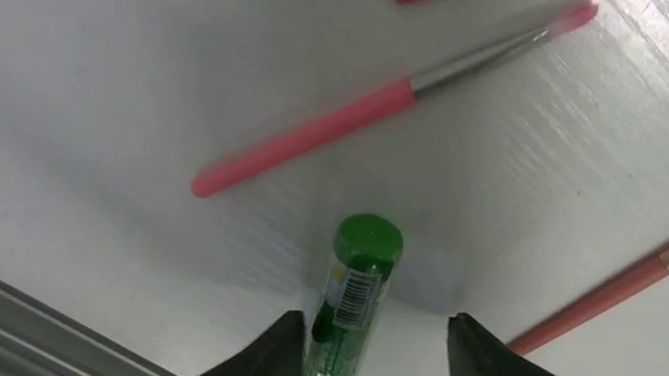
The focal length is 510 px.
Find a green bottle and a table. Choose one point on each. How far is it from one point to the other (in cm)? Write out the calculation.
Green bottle: pixel (350, 310), depth ≈ 14.0 cm
Table: pixel (118, 58), depth ≈ 11.8 cm
Offset across the image ≈ 8.1 cm
Depth offset = 14.0 - 11.8 = 2.2 cm
Total distance = √(offset across the image² + depth offset²) = √(8.1² + 2.2²) = 8.4 cm
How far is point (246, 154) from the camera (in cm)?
12.9
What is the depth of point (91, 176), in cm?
14.1
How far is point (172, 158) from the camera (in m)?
0.134
